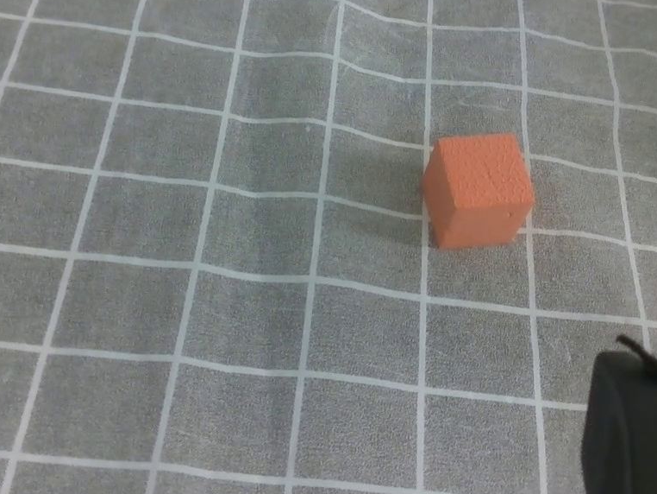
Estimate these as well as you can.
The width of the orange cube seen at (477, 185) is 4.8 centimeters.
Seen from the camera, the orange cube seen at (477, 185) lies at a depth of 31.9 centimeters.
